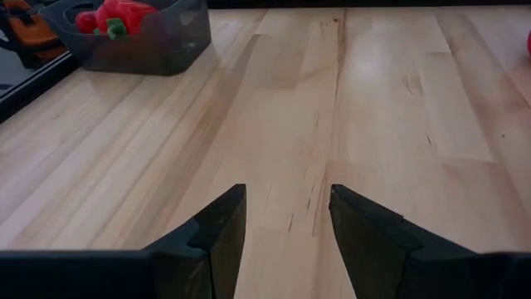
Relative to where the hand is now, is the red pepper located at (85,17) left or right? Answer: left
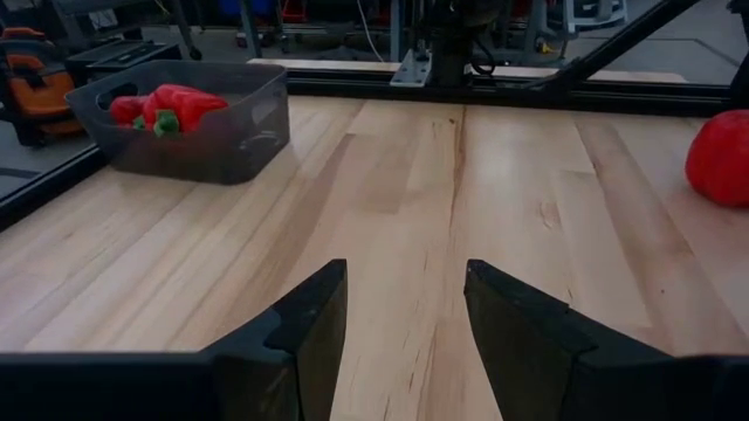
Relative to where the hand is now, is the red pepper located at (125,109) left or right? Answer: left
